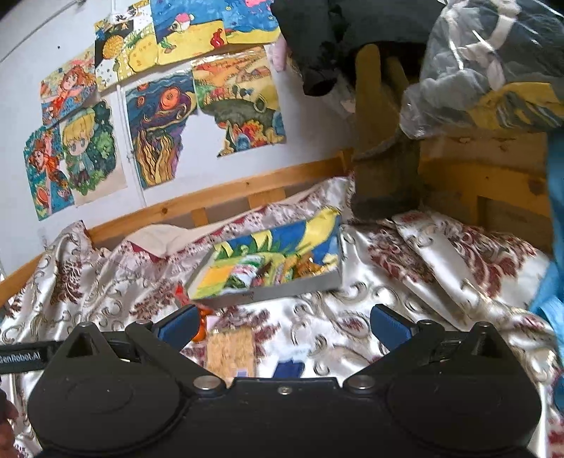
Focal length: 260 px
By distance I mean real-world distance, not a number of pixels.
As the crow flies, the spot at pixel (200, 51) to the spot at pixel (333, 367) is 38.0 inches.
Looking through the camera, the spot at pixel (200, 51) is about 27.3 inches away.
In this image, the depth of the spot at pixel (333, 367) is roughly 11.9 inches.
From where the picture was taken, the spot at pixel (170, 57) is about 26.7 inches away.
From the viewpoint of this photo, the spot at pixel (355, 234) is 20.7 inches away.
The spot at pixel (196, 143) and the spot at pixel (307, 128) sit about 15.0 inches from each other.
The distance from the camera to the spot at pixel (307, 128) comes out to 33.2 inches.
